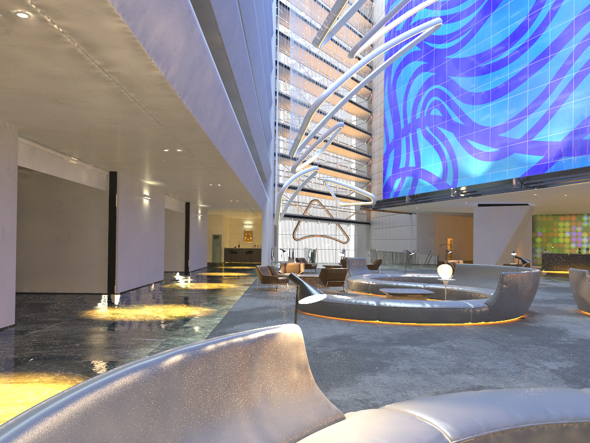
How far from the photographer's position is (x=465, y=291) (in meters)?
12.8

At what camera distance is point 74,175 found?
39.8 feet

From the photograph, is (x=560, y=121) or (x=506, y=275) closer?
(x=506, y=275)

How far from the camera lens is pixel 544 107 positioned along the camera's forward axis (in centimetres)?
2476

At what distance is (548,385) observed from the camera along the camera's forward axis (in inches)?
215

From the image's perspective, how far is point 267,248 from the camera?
3059 centimetres

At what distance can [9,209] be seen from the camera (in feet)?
28.4

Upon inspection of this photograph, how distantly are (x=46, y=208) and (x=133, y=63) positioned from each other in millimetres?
10123

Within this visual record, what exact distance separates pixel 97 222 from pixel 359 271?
8.74m

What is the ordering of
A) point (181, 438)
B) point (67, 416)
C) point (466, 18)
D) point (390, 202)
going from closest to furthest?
point (67, 416), point (181, 438), point (466, 18), point (390, 202)

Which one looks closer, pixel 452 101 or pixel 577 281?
pixel 577 281

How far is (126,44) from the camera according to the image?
5.10 meters

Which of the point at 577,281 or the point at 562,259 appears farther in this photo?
the point at 562,259

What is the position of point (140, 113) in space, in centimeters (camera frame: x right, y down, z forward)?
(-239, -193, 789)

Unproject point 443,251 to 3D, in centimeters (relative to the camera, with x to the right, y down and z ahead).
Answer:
(1344, 116, 4626)

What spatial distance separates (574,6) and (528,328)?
2038 centimetres

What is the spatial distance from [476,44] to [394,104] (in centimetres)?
959

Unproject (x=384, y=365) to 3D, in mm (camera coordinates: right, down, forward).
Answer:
(1101, 1552, 6273)

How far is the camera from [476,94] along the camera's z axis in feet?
97.2

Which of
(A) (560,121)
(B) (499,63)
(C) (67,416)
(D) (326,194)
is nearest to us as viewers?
(C) (67,416)

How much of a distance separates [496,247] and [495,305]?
76.7 ft

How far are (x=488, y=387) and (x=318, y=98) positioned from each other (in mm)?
18557

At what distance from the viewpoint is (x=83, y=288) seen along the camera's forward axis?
1429 cm
